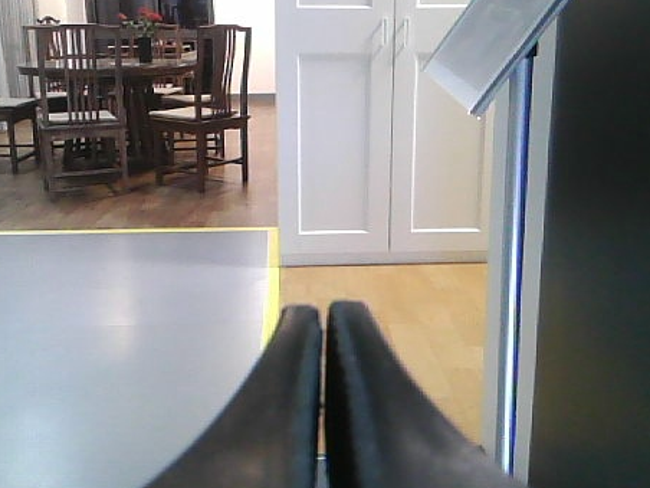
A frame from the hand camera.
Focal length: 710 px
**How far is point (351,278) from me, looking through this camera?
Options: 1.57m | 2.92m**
2.92m

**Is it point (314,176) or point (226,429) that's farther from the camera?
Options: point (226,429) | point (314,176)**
point (314,176)

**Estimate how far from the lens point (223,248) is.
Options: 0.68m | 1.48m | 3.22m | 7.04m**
3.22m

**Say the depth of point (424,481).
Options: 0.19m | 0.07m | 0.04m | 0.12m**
0.07m

